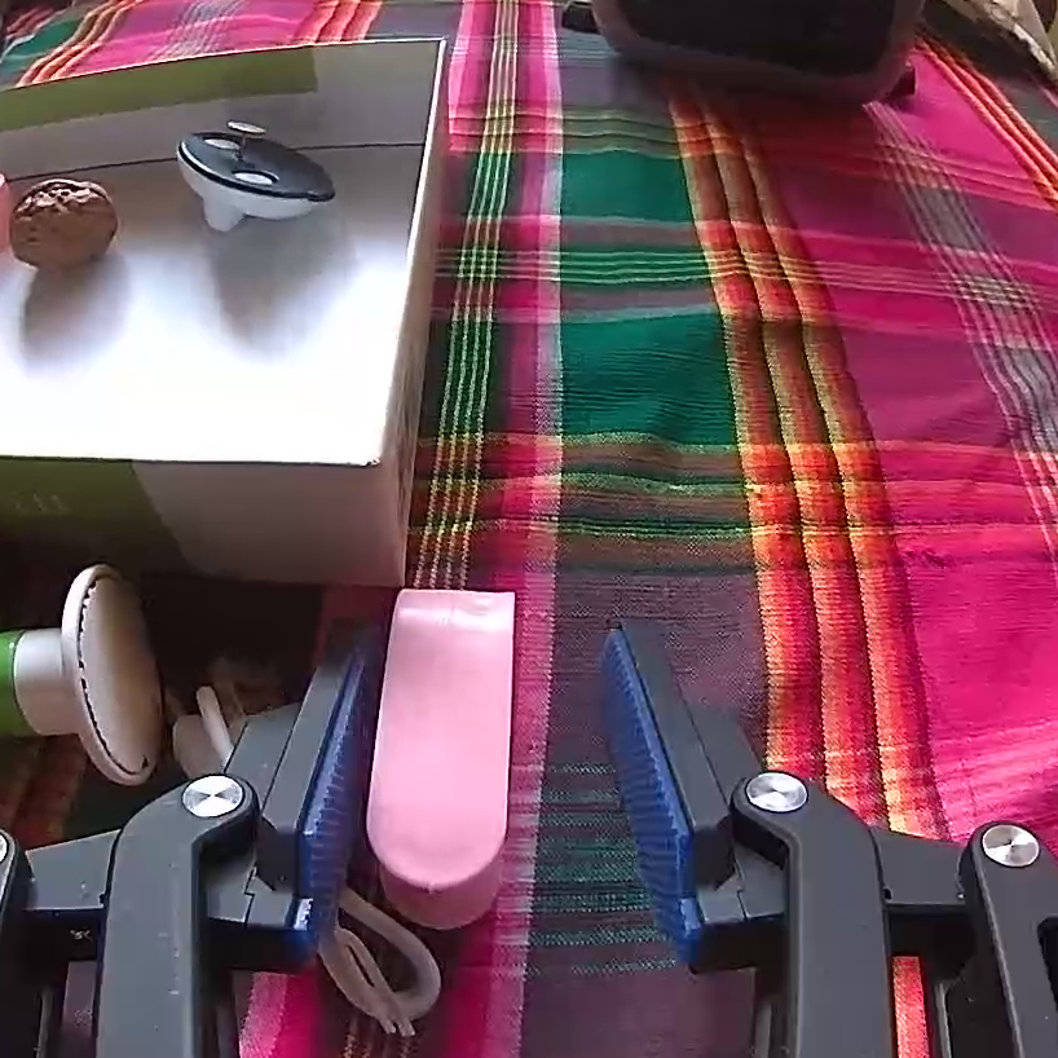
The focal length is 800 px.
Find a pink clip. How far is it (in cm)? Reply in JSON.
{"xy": [442, 741], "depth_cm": 9.8}
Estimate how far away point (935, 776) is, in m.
0.110
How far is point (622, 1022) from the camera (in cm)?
9.0
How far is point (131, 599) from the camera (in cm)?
11.6
